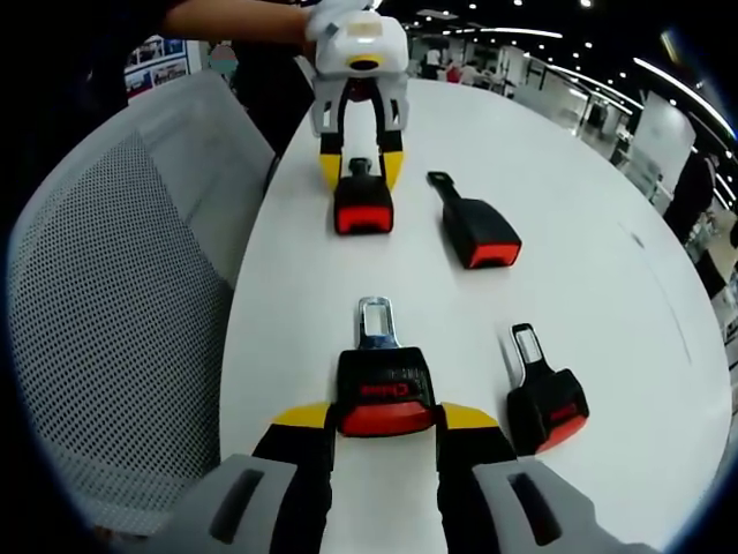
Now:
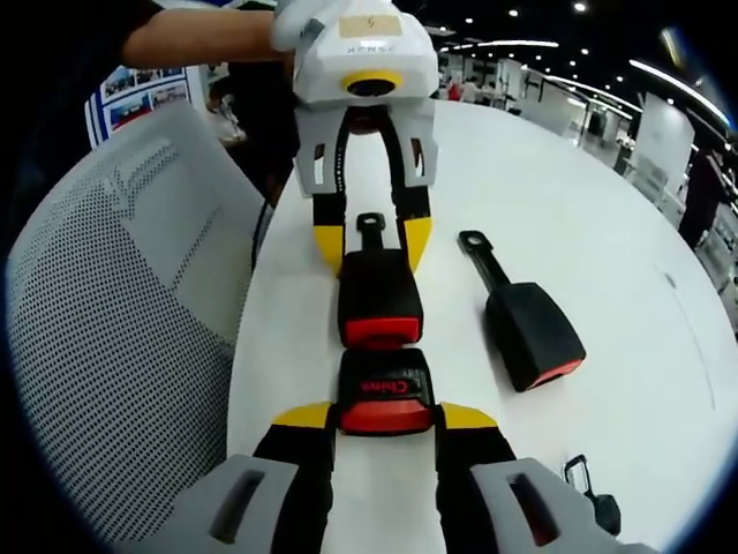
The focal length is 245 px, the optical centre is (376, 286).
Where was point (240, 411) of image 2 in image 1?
[248, 283]
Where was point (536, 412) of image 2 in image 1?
[486, 290]
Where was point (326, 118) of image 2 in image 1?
[334, 84]
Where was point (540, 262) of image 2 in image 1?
[496, 198]
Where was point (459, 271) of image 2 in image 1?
[426, 197]
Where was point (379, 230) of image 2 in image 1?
[366, 167]
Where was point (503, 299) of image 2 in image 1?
[455, 206]
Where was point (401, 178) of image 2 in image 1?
[383, 125]
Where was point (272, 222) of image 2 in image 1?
[280, 167]
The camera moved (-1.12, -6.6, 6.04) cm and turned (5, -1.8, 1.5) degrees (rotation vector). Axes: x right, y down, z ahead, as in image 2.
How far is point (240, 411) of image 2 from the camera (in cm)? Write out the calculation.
In image 1: (248, 283)
Lens distortion: too large to triangulate
Estimated depth ≈ 12.9 cm
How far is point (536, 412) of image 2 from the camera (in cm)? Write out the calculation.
In image 1: (486, 290)
Lens distortion: too large to triangulate
Estimated depth ≈ 12.0 cm
